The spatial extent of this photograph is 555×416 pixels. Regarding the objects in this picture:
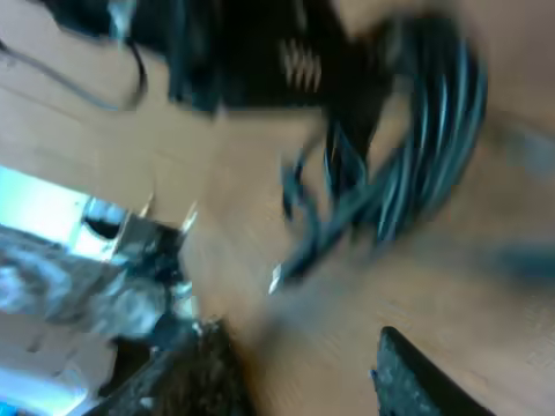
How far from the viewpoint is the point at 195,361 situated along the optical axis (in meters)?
0.076

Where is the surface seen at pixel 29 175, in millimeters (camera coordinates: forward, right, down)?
(790, -504, -67)

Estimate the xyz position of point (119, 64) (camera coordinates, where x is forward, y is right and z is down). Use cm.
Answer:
(77.1, -31.6, -29.0)

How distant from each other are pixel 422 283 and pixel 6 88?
2.687ft

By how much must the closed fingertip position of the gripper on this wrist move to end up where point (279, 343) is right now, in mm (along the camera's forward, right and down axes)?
(318, -3, 115)

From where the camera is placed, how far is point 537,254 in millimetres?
208

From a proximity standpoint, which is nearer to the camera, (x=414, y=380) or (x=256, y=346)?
(x=414, y=380)

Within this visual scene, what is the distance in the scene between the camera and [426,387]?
61 millimetres

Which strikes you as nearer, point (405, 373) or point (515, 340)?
point (405, 373)

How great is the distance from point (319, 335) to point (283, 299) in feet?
0.281

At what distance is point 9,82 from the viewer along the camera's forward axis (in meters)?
0.729

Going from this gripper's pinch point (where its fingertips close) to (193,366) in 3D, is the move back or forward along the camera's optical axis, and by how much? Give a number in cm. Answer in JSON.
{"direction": "back", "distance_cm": 2.2}

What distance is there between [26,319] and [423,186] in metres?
0.351

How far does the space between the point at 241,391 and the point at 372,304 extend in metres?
0.213

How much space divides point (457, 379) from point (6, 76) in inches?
34.17

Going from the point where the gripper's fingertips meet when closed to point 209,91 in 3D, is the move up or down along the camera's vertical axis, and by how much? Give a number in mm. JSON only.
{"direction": "up", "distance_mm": 86}

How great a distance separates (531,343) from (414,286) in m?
0.091

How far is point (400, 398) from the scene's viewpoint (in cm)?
7.2

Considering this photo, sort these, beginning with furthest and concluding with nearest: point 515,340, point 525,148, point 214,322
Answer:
point 214,322 → point 525,148 → point 515,340

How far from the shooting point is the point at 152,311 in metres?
0.997

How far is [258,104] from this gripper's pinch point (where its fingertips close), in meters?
0.108

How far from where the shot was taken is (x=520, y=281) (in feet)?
0.693

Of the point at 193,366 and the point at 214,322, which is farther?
the point at 214,322

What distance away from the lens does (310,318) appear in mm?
379

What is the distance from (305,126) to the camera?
547 mm

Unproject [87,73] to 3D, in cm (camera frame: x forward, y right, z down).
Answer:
(76.0, -37.5, -26.7)

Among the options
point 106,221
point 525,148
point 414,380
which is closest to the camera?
point 414,380
